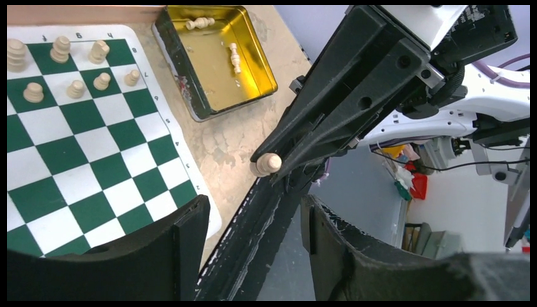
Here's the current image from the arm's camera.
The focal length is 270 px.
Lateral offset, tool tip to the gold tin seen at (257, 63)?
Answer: 0.022 m left
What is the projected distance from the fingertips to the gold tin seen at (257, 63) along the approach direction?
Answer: 0.401 m
